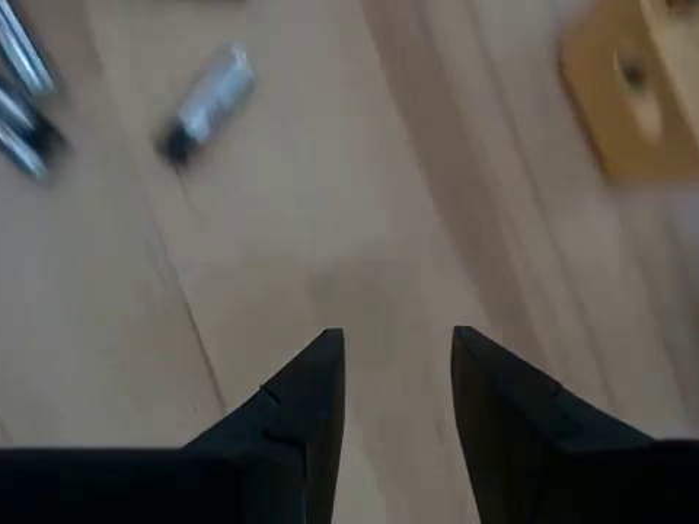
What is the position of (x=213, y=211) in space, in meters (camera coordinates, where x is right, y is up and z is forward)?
(-0.055, 0.020, 0.191)

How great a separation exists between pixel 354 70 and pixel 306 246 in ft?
0.259

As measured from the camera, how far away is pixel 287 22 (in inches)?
7.83

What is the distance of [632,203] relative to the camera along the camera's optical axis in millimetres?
230

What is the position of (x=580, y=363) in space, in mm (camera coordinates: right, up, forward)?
(108, -47, 222)

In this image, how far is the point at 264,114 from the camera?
196 millimetres

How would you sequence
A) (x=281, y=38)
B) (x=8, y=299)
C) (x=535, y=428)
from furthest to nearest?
(x=281, y=38), (x=8, y=299), (x=535, y=428)

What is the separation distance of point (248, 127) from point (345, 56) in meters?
0.053

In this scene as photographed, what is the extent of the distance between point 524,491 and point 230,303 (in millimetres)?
144

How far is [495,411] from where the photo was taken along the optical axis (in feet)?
0.249

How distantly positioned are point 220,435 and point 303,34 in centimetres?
18.3

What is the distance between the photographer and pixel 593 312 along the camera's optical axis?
0.736 ft

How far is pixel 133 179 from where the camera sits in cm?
18.5

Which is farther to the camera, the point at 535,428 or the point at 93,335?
the point at 93,335

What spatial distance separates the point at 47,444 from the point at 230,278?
92 millimetres

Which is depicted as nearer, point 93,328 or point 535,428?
point 535,428

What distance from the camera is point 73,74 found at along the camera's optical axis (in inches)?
7.14

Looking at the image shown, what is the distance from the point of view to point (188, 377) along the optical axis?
0.187m

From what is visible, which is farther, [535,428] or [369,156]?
[369,156]

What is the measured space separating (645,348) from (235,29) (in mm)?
238

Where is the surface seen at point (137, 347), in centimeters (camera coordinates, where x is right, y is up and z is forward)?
(-8.3, -3.3, 18.3)

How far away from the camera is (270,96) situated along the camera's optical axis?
0.645 feet

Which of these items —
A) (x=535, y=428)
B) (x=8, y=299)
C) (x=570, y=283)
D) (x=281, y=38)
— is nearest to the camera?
(x=535, y=428)
